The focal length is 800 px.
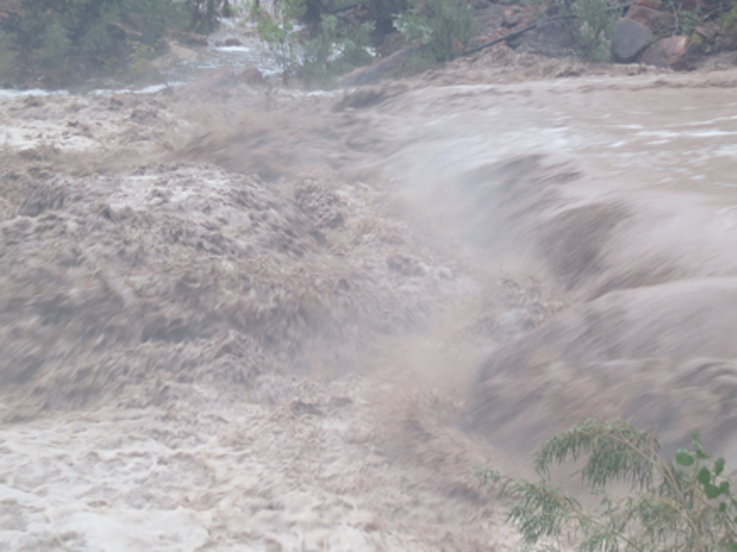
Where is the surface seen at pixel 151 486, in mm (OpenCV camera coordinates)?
(-1037, 1010, 3855)

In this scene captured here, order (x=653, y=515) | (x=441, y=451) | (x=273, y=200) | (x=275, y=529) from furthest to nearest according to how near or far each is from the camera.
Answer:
1. (x=273, y=200)
2. (x=441, y=451)
3. (x=275, y=529)
4. (x=653, y=515)

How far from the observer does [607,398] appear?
3970 mm

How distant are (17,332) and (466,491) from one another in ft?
10.5

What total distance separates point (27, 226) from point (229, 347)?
2.31m

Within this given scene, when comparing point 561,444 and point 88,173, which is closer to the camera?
point 561,444

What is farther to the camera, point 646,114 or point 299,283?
point 646,114

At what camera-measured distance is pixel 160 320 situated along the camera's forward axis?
5280 millimetres

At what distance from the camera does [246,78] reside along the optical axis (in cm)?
1340

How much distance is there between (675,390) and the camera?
12.0 feet

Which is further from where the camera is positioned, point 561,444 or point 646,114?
point 646,114

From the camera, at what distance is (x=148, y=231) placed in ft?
20.0

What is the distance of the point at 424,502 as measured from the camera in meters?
3.92

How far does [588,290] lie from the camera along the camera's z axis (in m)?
5.45

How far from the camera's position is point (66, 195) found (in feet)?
22.7

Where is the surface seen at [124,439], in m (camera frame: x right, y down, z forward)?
(-1.29, 0.87, 4.28)

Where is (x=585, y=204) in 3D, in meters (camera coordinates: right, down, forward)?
(1.69, -0.56, 6.21)

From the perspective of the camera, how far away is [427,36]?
14284 mm

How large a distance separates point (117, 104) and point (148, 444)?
25.4 feet

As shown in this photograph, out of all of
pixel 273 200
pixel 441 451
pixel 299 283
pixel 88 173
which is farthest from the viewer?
pixel 88 173

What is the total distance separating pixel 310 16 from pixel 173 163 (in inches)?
522

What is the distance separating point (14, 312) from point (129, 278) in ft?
2.59

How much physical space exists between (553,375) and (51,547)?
2.71 meters
